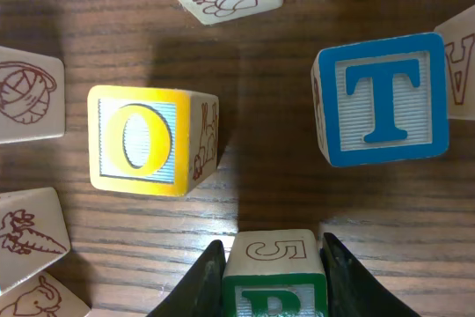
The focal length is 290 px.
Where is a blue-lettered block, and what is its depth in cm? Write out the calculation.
Location: (378, 78)
Edge pixels: (375, 40), (388, 161)
Apparent size = √((388 - 375)² + (161 - 40)²) = 122 px
Real size ≈ 3.0 cm
Depth = focal length × real size / apparent size = 290 × 3.0 / 122 = 7.1 cm
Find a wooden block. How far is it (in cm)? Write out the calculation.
Location: (25, 74)
Edge pixels: (25, 52), (25, 140)
Apparent size = 140 - 52 = 88 px
Real size ≈ 2.9 cm
Depth = focal length × real size / apparent size = 290 × 2.9 / 88 = 9.6 cm
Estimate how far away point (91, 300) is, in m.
0.124
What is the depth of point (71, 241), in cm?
12.1
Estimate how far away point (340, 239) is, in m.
0.109
